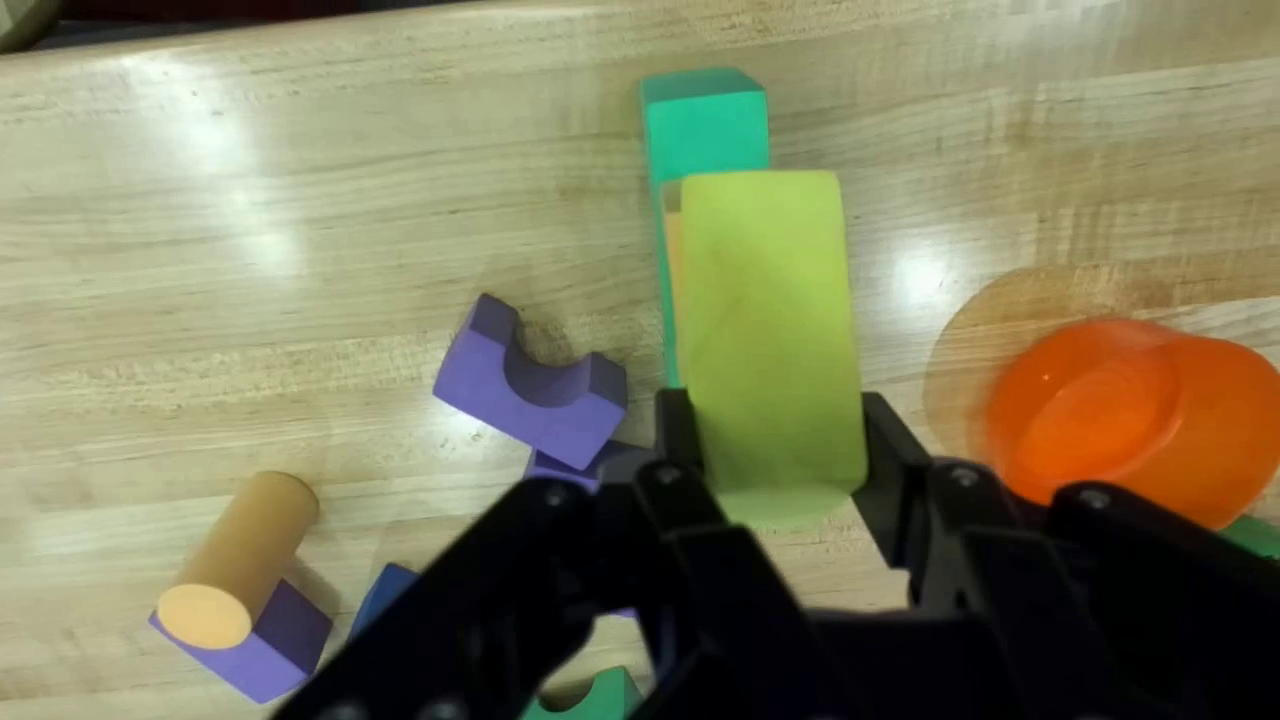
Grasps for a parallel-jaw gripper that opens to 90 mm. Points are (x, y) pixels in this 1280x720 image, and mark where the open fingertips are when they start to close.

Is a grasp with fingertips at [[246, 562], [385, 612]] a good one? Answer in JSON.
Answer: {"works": false, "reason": "finger_hits_object"}

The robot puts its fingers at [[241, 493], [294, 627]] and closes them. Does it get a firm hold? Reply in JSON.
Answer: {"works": true}

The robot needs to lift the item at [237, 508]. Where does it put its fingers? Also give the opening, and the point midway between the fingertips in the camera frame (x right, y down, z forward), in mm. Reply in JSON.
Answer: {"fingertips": [[172, 537], [299, 593]], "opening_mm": 60, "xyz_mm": [-184, 94, 334]}

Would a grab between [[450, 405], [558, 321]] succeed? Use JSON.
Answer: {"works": true}

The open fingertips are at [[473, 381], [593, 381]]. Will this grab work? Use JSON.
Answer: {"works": false, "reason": "too_narrow"}

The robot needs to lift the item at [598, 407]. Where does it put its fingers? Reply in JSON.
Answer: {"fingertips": [[442, 328], [630, 395]]}

